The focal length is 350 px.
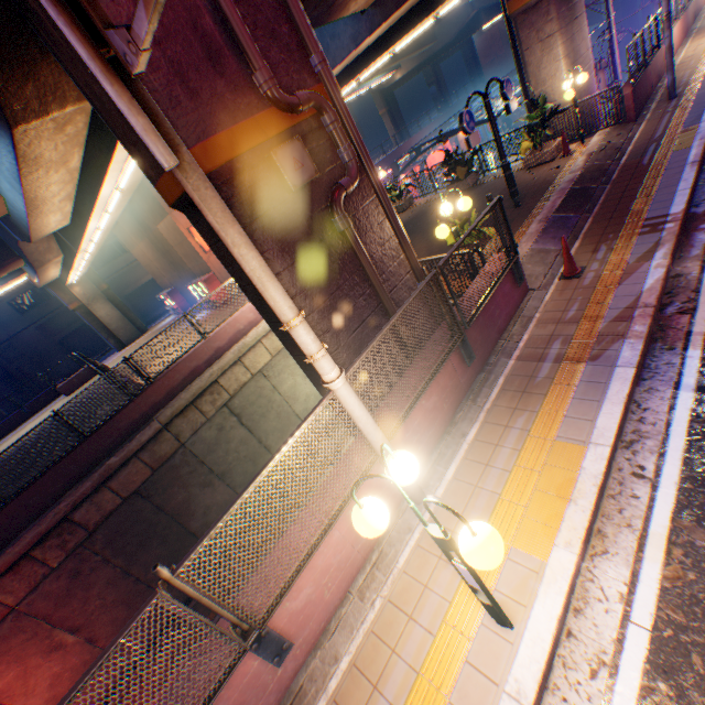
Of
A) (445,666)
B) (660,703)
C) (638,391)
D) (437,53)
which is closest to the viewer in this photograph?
(660,703)

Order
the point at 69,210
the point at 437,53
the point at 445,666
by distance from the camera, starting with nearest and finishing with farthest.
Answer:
the point at 445,666, the point at 69,210, the point at 437,53

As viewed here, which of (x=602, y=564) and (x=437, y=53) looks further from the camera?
(x=437, y=53)

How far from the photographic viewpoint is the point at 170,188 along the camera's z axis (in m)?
5.04

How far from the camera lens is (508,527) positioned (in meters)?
4.05

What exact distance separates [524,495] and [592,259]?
5465 millimetres

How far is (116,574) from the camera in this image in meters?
11.8

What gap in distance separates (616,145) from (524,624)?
44.1ft

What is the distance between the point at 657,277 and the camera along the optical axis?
5922mm

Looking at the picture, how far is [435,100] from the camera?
57844 millimetres

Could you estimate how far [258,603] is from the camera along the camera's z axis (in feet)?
11.1

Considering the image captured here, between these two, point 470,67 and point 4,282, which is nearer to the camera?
point 4,282

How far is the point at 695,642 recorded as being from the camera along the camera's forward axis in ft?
9.43

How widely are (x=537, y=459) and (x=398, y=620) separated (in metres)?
2.52

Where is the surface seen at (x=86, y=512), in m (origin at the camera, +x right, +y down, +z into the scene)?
(-8.45, 5.09, 11.20)

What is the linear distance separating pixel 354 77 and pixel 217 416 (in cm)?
1745

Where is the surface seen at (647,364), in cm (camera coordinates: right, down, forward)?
(417, 16, 499)

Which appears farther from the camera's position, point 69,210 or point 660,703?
point 69,210

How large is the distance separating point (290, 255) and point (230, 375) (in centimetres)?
982

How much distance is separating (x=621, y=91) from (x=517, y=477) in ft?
47.6

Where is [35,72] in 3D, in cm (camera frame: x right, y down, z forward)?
(-472, -418, 525)

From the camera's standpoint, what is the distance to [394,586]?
4176 millimetres

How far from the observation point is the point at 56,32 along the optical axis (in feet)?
13.5
